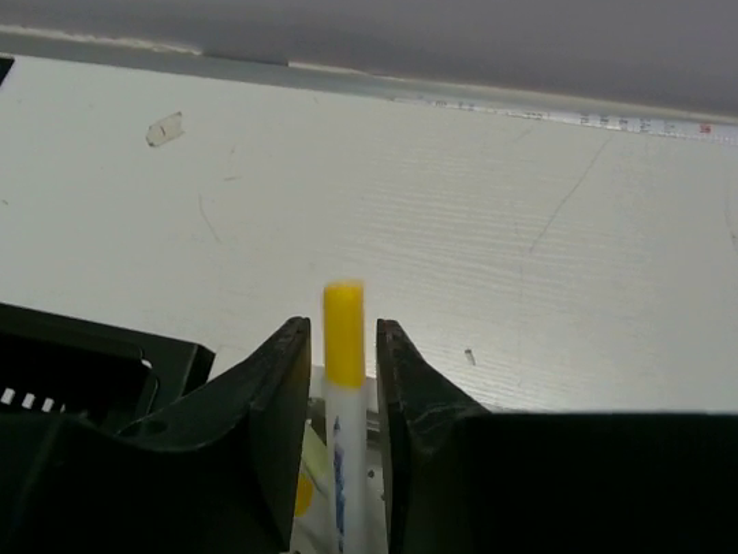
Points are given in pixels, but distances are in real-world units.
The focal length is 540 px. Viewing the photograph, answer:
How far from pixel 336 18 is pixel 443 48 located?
0.255 ft

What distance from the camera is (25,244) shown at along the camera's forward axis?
1.181 feet

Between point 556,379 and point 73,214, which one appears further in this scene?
point 73,214

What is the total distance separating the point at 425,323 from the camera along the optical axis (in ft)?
1.038

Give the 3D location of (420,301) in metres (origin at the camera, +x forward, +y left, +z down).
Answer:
(0.321, -0.031, 0.015)

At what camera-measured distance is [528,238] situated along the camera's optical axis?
0.331 metres

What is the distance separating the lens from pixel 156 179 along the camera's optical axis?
0.371 m

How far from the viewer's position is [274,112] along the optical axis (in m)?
0.385

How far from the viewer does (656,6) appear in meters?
0.307

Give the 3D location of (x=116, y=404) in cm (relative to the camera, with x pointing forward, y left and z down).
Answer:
(19.9, 9.4, 4.8)

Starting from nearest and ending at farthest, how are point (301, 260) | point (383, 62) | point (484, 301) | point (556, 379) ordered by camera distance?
1. point (556, 379)
2. point (484, 301)
3. point (301, 260)
4. point (383, 62)

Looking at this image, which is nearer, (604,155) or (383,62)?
(604,155)

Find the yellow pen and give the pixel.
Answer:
(342, 320)

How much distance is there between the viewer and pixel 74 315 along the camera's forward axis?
33.7 centimetres

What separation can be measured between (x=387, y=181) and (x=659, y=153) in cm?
17.7

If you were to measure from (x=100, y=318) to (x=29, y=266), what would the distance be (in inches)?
2.73

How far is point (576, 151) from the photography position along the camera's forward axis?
0.352m
